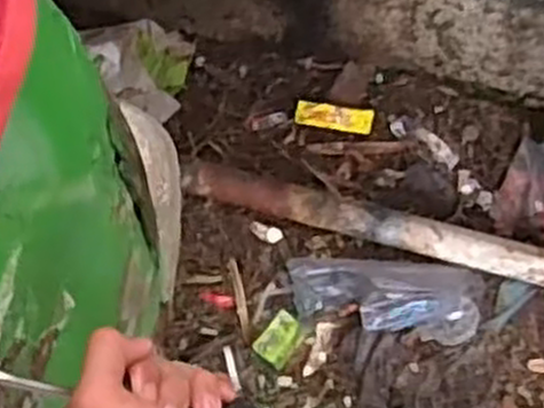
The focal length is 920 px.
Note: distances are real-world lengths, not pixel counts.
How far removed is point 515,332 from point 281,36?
0.592 m

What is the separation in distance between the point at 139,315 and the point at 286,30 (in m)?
0.865

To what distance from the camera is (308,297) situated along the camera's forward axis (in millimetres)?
1440

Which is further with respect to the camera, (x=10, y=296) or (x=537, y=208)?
(x=537, y=208)

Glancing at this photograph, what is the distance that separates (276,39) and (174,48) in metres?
0.179

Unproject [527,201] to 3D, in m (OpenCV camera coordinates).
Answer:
(0.398, -0.004, 1.448)

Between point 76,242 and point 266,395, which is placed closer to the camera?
point 76,242

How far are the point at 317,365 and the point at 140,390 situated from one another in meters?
1.001

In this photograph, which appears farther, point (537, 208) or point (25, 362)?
point (537, 208)

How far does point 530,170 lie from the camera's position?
1.441 m

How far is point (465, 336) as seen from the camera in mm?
1407

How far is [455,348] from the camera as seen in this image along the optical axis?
140.8cm

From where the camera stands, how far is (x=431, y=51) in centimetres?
143.7

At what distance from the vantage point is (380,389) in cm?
139.5

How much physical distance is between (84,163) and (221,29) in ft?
3.395

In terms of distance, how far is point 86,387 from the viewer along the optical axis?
41.2 cm

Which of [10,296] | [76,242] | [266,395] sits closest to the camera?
[10,296]

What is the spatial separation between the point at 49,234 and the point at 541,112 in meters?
1.151

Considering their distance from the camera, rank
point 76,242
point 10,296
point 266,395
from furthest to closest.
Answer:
point 266,395 → point 76,242 → point 10,296

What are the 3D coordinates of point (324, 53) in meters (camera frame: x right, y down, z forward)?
(0.085, -0.246, 1.510)

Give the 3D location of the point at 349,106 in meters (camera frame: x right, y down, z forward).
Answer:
(0.125, -0.157, 1.486)

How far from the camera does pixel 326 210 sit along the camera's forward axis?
4.588 ft

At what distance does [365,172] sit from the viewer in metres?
1.461
